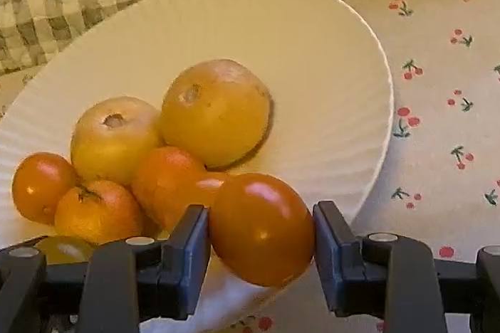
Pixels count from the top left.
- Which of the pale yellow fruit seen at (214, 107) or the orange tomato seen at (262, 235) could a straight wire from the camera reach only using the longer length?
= the pale yellow fruit
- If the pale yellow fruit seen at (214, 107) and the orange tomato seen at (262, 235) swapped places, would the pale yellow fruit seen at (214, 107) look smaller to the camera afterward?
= no
